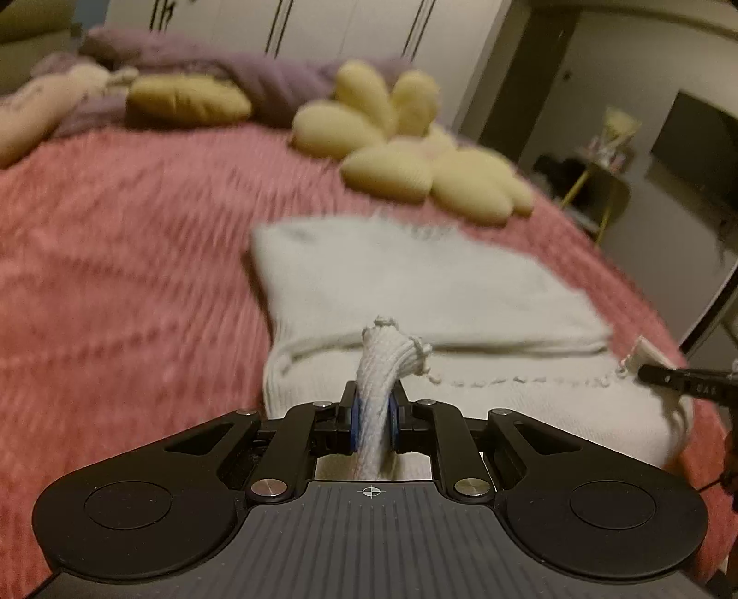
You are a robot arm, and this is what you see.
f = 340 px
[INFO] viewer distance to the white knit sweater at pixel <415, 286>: 35.0 cm
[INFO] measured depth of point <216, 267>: 30.5 cm
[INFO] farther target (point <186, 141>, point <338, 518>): Point <186, 141>
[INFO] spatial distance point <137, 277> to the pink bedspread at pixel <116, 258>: 4.0 cm
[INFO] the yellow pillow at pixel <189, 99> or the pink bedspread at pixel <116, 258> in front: The pink bedspread
